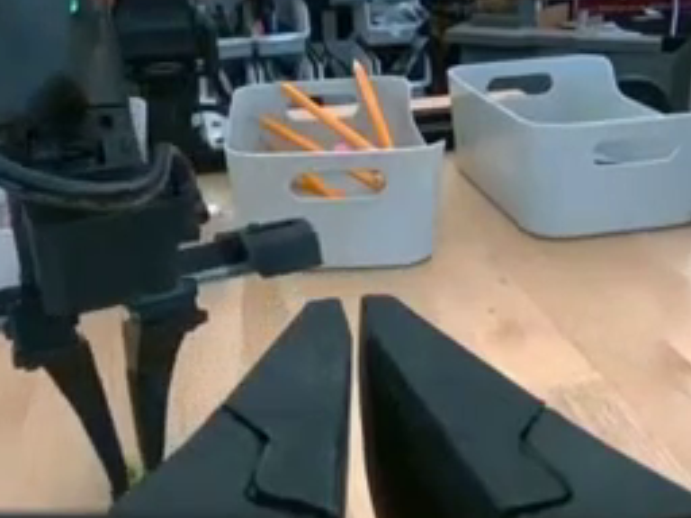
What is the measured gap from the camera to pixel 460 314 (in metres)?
0.504

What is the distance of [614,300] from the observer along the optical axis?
0.518 meters

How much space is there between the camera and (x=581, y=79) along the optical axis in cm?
72.9

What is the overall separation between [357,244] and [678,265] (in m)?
0.196

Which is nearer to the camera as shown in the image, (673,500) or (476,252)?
(673,500)

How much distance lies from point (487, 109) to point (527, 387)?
25.4 cm

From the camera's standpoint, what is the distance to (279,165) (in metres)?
0.521

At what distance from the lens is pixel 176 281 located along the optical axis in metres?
0.304

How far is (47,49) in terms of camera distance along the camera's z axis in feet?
0.822

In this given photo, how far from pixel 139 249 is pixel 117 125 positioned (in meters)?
0.047

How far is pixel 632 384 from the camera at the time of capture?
43.7cm

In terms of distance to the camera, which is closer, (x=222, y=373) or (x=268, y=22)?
(x=222, y=373)

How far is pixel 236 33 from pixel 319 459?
236.1 cm

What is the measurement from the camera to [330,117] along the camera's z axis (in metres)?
0.640

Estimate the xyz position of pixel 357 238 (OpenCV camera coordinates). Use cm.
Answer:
(0.6, -1.3, 54.7)

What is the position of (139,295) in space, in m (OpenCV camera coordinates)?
(-0.071, 0.012, 0.297)

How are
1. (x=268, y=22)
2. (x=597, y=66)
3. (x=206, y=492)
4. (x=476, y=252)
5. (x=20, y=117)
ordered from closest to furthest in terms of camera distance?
(x=206, y=492) < (x=20, y=117) < (x=476, y=252) < (x=597, y=66) < (x=268, y=22)

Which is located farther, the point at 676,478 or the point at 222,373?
the point at 222,373

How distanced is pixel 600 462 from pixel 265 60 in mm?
2310

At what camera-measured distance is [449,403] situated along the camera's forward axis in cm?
7.8

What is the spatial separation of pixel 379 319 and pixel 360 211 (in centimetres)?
44.1

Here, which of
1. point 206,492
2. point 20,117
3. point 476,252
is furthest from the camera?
point 476,252

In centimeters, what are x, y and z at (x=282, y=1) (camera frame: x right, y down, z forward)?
(-17.6, -70.5, 233.6)
